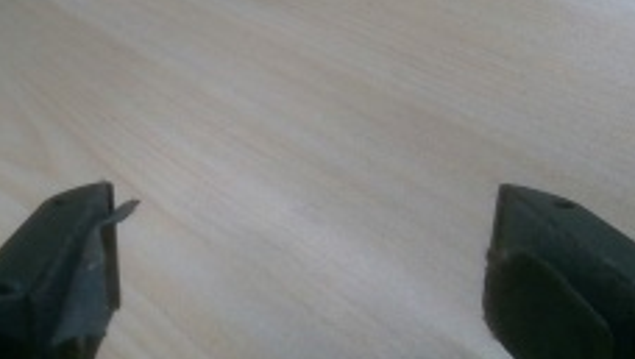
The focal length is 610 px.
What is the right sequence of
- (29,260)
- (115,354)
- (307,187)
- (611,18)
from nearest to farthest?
(29,260), (115,354), (307,187), (611,18)

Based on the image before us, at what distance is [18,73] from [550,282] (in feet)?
0.580

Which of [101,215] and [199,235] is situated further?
[199,235]

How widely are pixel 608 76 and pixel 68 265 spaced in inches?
5.86

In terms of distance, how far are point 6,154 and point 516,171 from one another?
0.470ft

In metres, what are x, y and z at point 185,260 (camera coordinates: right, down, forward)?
(-0.033, 0.020, 0.149)

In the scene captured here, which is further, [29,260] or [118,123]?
[118,123]

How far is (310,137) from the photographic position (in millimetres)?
167

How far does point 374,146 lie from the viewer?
163 mm

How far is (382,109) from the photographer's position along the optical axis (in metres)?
0.170

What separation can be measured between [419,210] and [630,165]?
5.1cm

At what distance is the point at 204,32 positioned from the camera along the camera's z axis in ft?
0.639

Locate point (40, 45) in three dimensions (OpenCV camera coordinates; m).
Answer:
(-0.096, -0.046, 0.199)

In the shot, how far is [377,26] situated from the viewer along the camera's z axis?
0.188 metres

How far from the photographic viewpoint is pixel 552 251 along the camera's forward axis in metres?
0.084

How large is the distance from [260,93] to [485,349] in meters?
0.092

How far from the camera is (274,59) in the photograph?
0.184 meters

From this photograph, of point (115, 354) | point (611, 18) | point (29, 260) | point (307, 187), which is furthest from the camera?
point (611, 18)

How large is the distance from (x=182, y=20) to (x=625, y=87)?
0.132 m

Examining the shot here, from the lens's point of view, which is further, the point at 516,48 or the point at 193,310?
the point at 516,48

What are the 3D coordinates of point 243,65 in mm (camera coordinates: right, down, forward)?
(-23, -35, 184)

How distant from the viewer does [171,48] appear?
19.2cm

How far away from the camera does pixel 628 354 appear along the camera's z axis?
0.071 m
